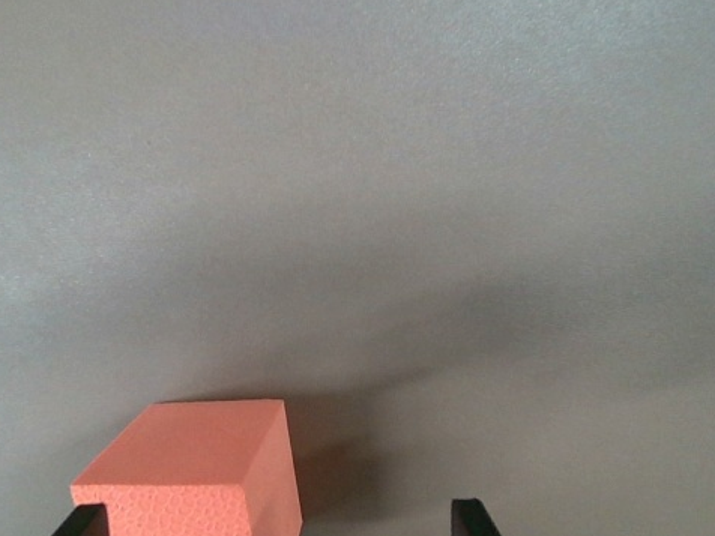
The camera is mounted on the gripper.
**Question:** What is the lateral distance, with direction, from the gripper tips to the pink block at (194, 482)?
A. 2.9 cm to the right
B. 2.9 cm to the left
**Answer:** B. 2.9 cm to the left

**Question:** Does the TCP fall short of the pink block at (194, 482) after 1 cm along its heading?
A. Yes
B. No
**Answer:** A. Yes

